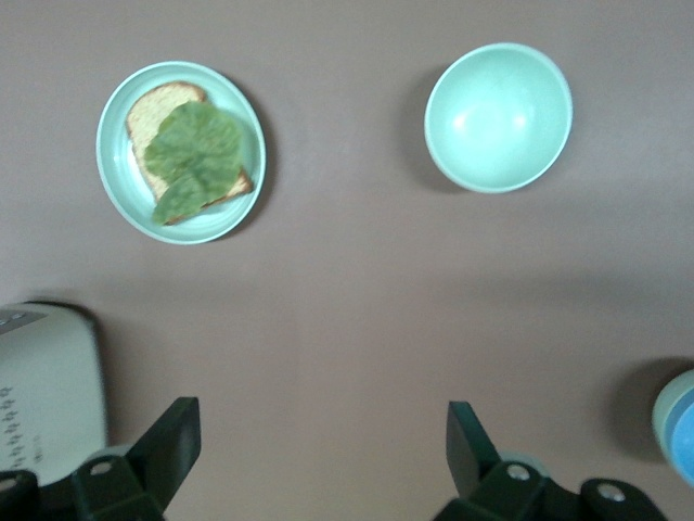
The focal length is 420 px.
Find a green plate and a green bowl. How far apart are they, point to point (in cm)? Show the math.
Green plate: pixel (117, 103), depth ~ 47.0 cm
Green bowl: pixel (498, 116), depth ~ 44.1 cm
Difference in the image plane ~ 41.9 cm
Depth difference = 47.0 - 44.1 = 2.9 cm
Distance = sqrt(difference in the image plane**2 + depth difference**2) = sqrt(41.9**2 + 2.9**2) = 42.0 cm
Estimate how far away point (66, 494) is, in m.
0.101
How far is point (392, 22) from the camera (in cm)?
44.0
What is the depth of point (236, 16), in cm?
45.5
